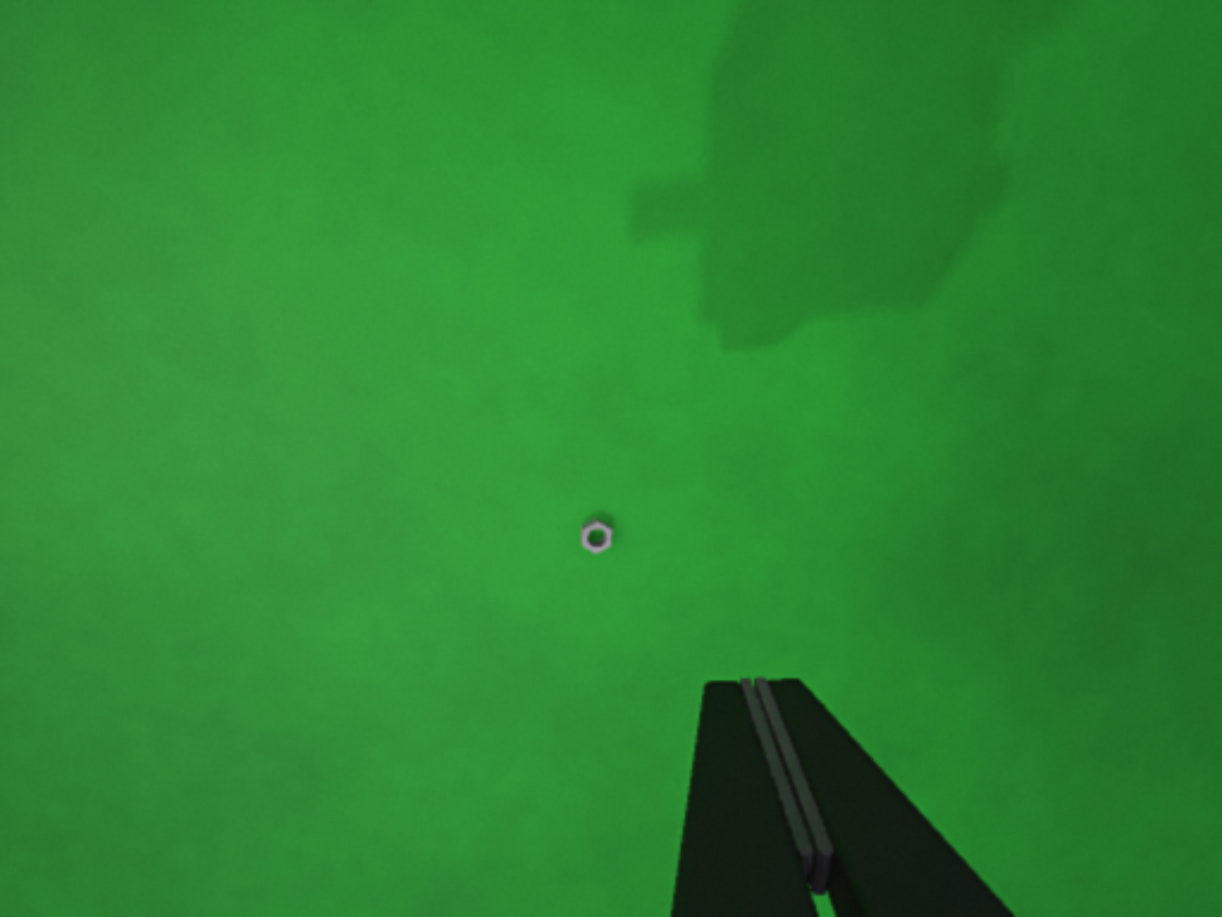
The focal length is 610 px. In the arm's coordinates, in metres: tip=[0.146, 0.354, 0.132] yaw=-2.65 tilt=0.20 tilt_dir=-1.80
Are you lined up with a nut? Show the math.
Nut: at (595, 545)
Where the gripper would land: (635, 521)
Error right in the picture ≈ -0.014 m
Error up in the picture ≈ -0.006 m
Picture right, in the arm's axes = (cos(yaw), sin(yaw)) = (cos(-2.65), sin(-2.65)) = (-0.882, -0.472)
Picture up, in the arm's axes = (-sin(yaw), cos(yaw)) = (0.472, -0.882)
Move = error right × picture right + error up × picture up = -0.014 × (-0.882, -0.472) + (-0.006) × (0.472, -0.882) = (0.010, 0.012) m
Target = tip + move = (0.146, 0.354) + (0.010, 0.012) = (0.156, 0.366) m
Distance to move = √(0.010² + 0.012²) = 0.016 m
Lined up (within 0.02 m)? 0.016 < 0.02, so yes
